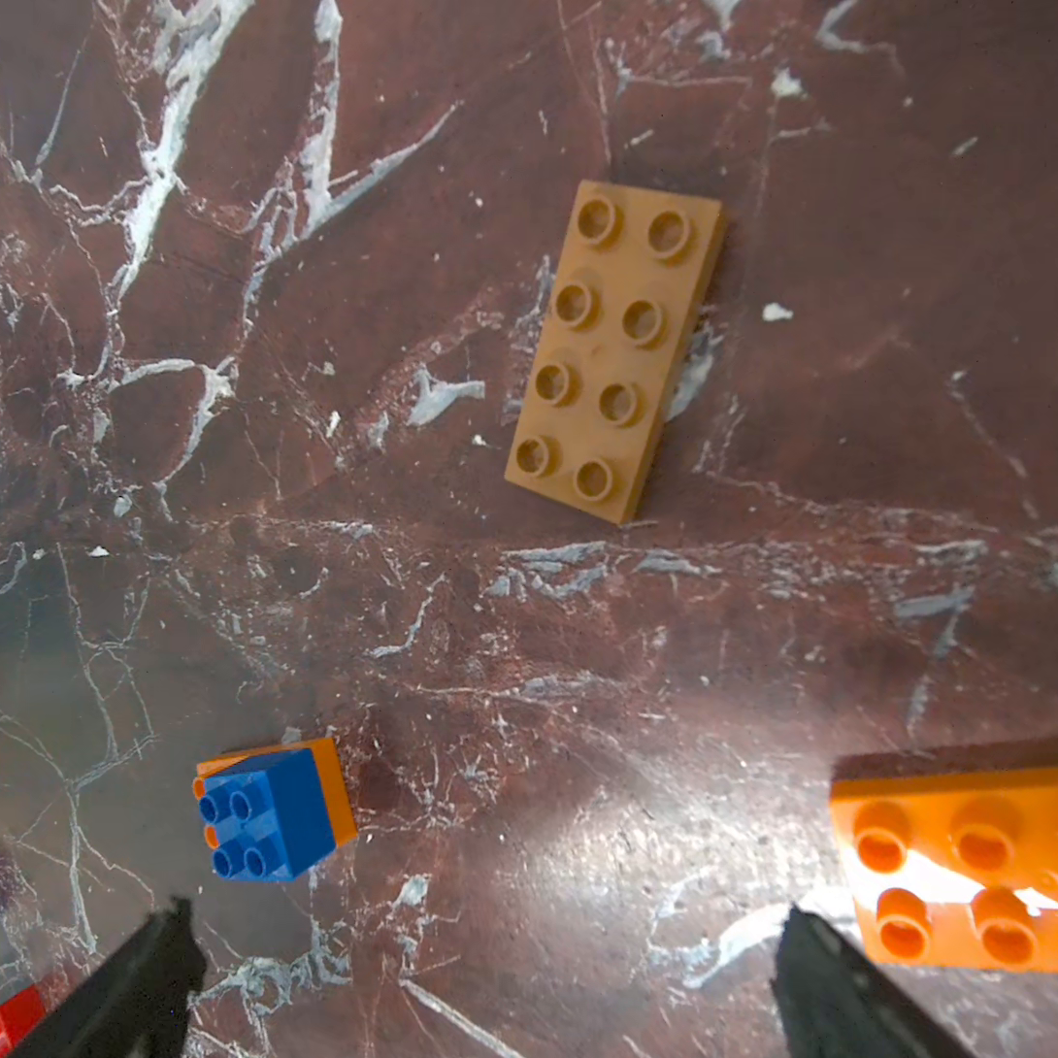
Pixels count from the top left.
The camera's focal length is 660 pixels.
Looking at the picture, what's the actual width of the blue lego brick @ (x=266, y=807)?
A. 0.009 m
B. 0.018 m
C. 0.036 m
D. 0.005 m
C.
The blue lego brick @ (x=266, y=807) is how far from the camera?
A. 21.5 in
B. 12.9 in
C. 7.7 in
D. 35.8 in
C.
